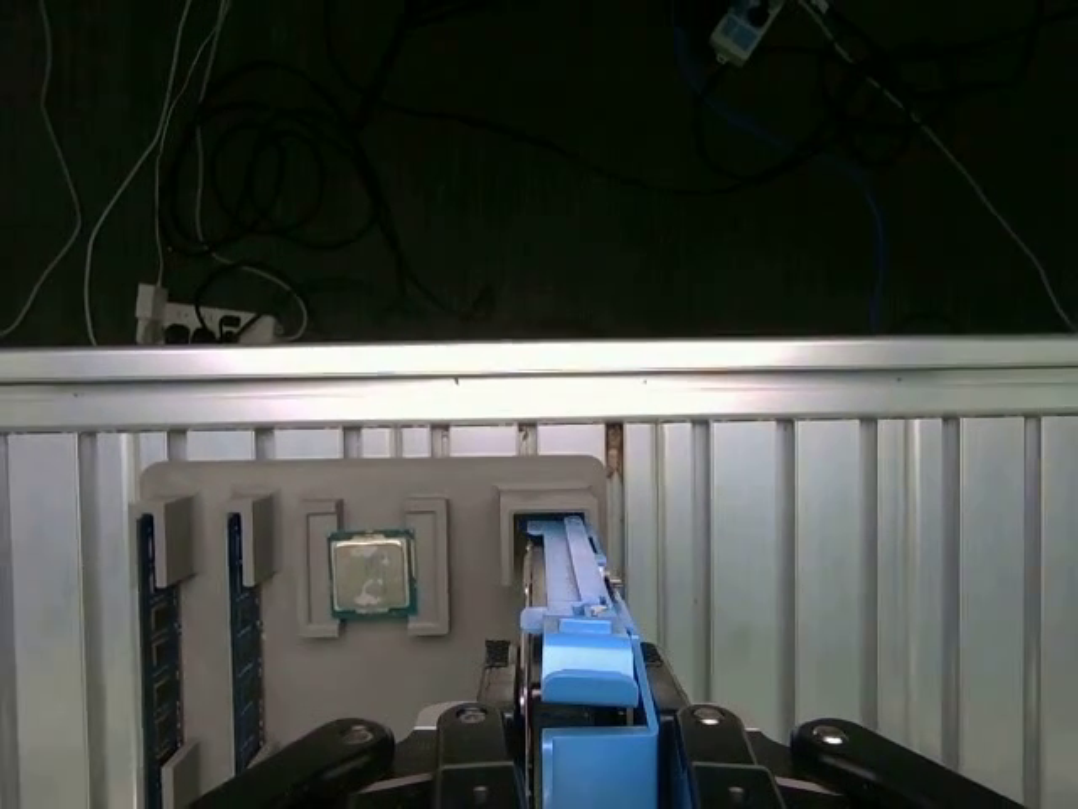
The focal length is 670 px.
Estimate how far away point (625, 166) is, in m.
1.139
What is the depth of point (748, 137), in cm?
114.5
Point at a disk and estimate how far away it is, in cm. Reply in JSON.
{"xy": [571, 565], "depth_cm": 20.2}
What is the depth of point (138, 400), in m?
0.301
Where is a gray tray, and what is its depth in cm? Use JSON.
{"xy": [457, 489], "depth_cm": 29.8}
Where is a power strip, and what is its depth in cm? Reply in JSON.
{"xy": [211, 316], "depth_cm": 112.5}
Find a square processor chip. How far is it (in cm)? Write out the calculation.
Pixel: (373, 575)
Endpoints: (329, 573), (413, 573)
Size in the image = 413 − 329 = 84 px
True size ≈ 3.6 cm
Distance from the camera = focal length × true size / size in the image = 670 × 3.6 / 84 = 28.7 cm
